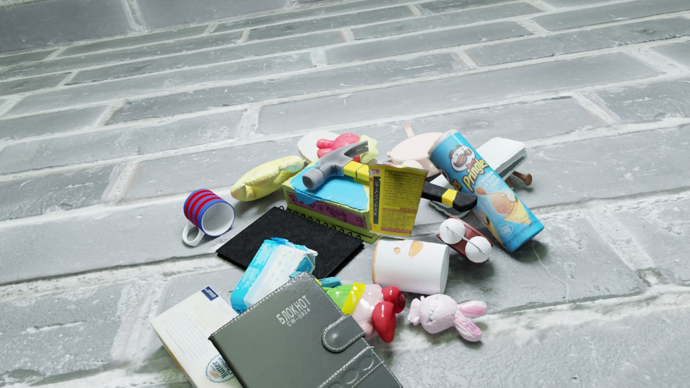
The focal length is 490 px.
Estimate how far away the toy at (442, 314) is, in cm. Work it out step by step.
Edge pixels: (406, 318), (481, 332)
Actual span: about 10.9 cm
Span in the image = sqrt((481 - 406)^2 + (332 - 318)^2) = 76 px
Depth = focal length * actual span / span in the image = 490 * 10.9 / 76 = 70.3 cm
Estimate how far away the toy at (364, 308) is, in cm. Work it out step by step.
Edge pixels: (327, 294), (404, 294)
Actual span: about 11.3 cm
Span in the image = 404 - 327 = 77 px
Depth = focal length * actual span / span in the image = 490 * 11.3 / 77 = 71.9 cm
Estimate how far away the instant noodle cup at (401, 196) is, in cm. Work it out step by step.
Edge pixels: (396, 165), (396, 237)
Actual span: about 11.6 cm
Span in the image = 237 - 165 = 72 px
Depth = focal length * actual span / span in the image = 490 * 11.6 / 72 = 78.9 cm
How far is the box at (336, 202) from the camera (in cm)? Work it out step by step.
Edge pixels: (285, 197), (379, 235)
Actual span: about 19.9 cm
Span in the image = sqrt((379 - 285)^2 + (235 - 197)^2) = 101 px
Depth = focal length * actual span / span in the image = 490 * 19.9 / 101 = 96.5 cm
